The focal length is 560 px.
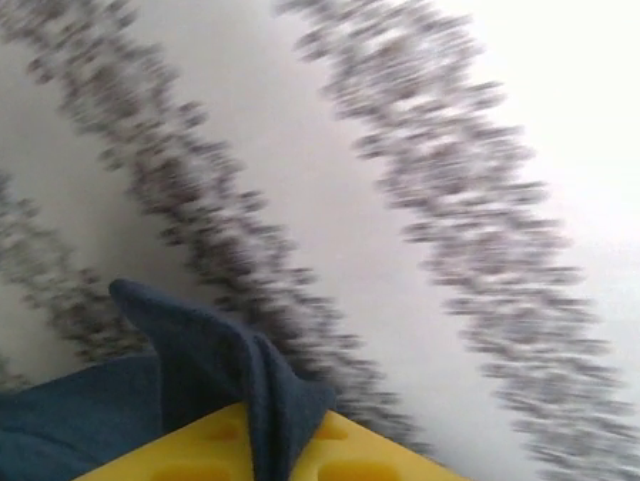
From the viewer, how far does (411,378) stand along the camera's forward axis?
15.29 inches

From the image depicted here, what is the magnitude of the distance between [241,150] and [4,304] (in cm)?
23.0

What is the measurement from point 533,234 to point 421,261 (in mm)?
62

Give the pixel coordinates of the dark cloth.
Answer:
[230, 381]

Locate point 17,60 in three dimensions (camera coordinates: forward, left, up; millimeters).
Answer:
(282, 161, 96)

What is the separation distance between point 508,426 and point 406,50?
275mm

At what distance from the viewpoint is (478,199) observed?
0.30 m

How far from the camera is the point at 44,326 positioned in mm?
401

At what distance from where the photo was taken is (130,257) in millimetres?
354

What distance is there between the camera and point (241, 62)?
0.895 ft

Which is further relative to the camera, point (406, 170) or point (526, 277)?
point (526, 277)

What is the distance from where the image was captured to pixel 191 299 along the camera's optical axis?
14.50 inches

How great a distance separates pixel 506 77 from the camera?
265 mm

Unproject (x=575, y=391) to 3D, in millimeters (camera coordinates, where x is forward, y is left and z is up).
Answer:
(377, -164, -97)

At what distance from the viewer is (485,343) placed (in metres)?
0.36

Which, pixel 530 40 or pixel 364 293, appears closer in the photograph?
pixel 530 40

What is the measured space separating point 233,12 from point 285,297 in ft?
0.58

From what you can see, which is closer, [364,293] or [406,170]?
[406,170]
